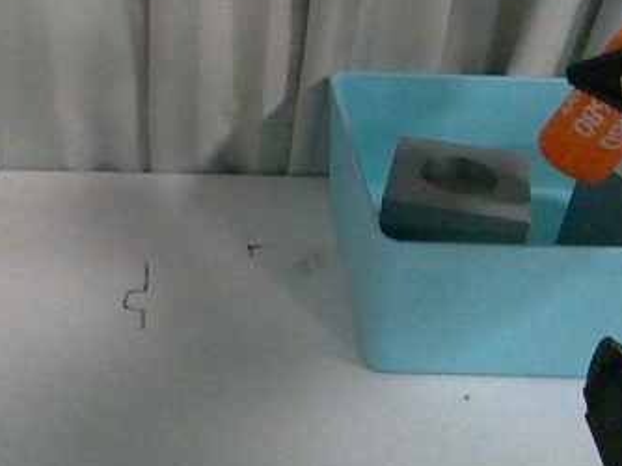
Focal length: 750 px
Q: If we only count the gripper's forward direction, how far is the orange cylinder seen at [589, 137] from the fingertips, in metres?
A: ~0.284 metres.
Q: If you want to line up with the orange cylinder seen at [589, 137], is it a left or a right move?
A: Right.
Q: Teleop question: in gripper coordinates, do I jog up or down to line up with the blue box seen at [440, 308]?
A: Down.
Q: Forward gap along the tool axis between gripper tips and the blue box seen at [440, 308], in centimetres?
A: ~25.3 centimetres.
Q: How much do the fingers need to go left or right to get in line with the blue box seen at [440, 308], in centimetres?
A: 12.6 centimetres right.
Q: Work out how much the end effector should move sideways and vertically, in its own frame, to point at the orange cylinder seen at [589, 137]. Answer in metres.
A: 0.201 metres right, 0.106 metres down.
